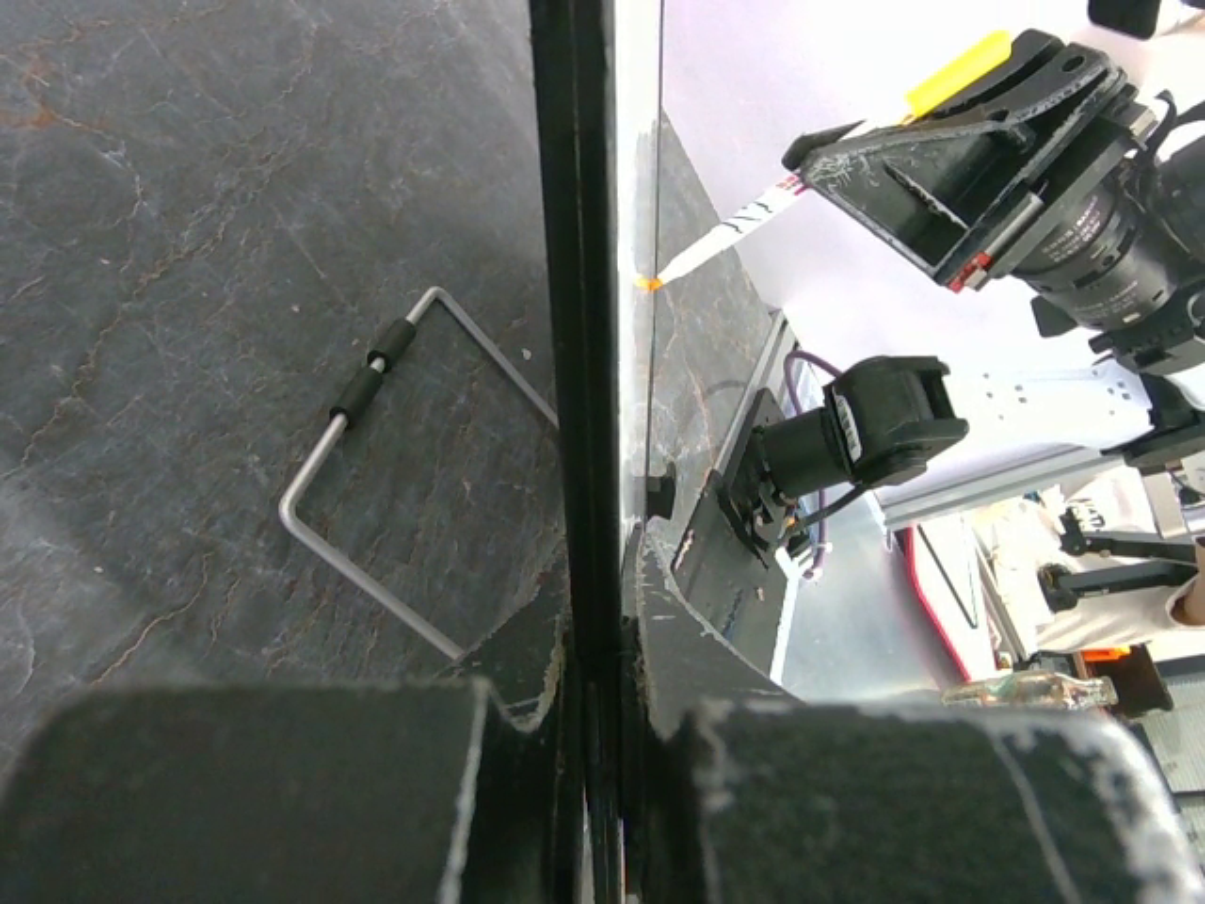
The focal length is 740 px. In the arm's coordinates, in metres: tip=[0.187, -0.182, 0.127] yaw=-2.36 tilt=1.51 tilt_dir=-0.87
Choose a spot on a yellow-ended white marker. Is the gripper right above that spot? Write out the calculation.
Yellow-ended white marker: pixel (993, 48)
Spot straight below the gripper: (271, 675)
Offset right in the image ≈ 0.109 m
Offset up in the image ≈ 0.229 m
Image right, in the arm's axes = (cos(yaw), sin(yaw)) = (cos(-2.36), sin(-2.36)) = (-0.710, -0.704)
Image up, in the arm's axes = (-sin(yaw), cos(yaw)) = (0.704, -0.710)
Move = offset right * image right + offset up * image up = 0.109 * (-0.710, -0.704) + 0.229 * (0.704, -0.710) = (0.084, -0.239) m
Goal = tip + move = (0.187, -0.182) + (0.084, -0.239) = (0.271, -0.421) m
Distance to move = sqrt(0.084^2 + (-0.239)^2) = 0.253 m
Lined up (within 0.02 m)? 0.253 >= 0.02, so no
